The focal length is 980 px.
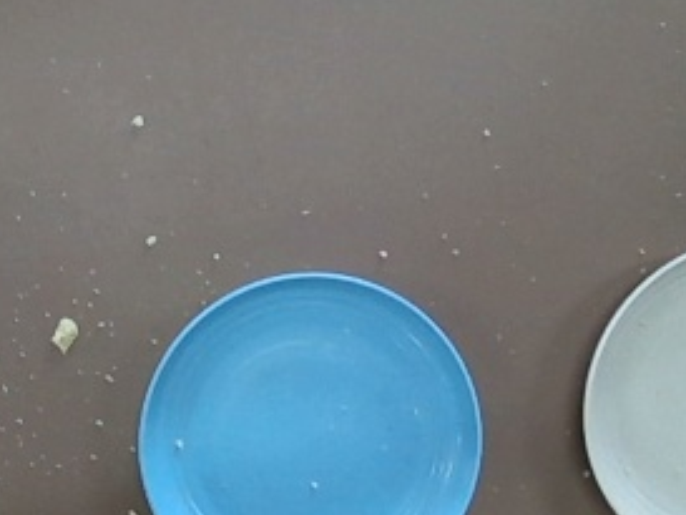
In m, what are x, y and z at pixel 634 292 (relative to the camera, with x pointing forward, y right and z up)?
(0.594, 0.164, -0.022)

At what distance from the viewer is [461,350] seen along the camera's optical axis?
23.47 inches

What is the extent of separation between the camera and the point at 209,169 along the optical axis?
0.574 m

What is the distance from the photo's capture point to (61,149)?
1.840 ft

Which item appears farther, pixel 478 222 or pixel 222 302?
pixel 478 222

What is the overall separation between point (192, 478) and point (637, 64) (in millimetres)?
355

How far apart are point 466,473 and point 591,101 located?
22.9 cm

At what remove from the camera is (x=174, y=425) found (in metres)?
0.556

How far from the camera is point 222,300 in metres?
0.574

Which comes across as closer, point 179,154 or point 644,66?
point 179,154

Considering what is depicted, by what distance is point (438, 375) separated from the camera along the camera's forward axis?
576 millimetres

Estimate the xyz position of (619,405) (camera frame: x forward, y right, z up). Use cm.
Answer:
(60.0, 16.0, -8.9)

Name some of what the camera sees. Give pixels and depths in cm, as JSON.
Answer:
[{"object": "blue plate", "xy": [312, 440], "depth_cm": 57.4}]

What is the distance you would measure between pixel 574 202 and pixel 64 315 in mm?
308

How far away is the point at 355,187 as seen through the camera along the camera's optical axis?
1.929ft

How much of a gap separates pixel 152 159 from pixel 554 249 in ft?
0.796

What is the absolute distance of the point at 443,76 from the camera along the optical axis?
23.51 inches
